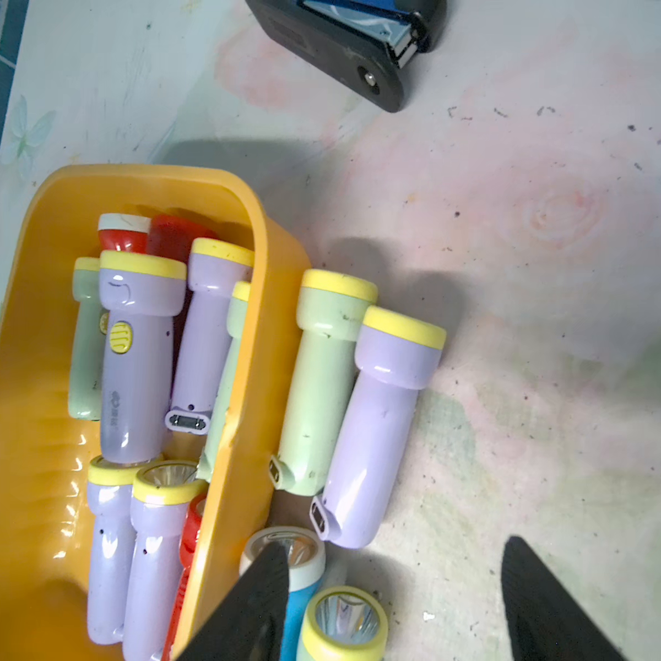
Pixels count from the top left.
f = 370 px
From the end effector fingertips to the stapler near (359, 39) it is 251 mm.
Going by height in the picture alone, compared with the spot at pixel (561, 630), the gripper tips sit higher.
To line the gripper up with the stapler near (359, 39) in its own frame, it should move 17 mm left and 139 mm up.
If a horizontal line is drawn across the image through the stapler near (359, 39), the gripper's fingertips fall below it.
